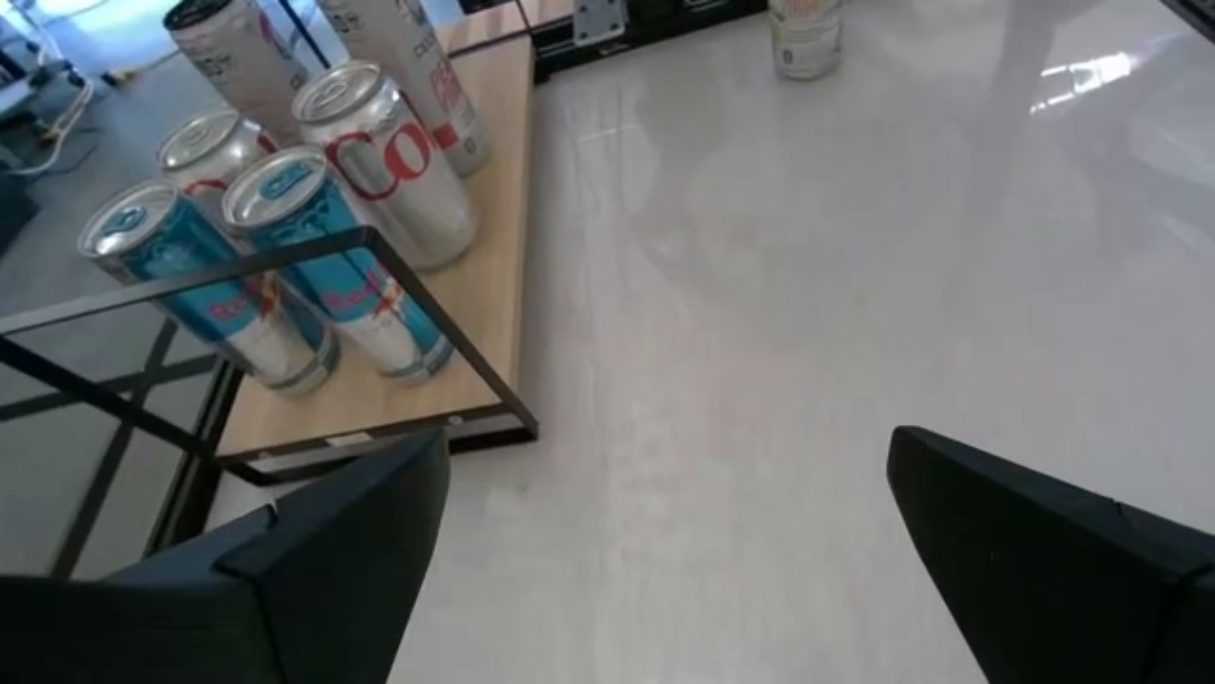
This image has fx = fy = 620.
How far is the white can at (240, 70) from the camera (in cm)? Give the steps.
Real size: about 5.0 cm
Opposite edges: (219, 90), (277, 38)
Size in the image = sqrt((277 - 219)^2 + (90 - 38)^2) = 78 px
Depth = focal length * real size / size in the image = 620 * 5.0 / 78 = 39.7 cm
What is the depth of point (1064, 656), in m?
0.071
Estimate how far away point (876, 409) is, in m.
0.340
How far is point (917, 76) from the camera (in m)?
0.481
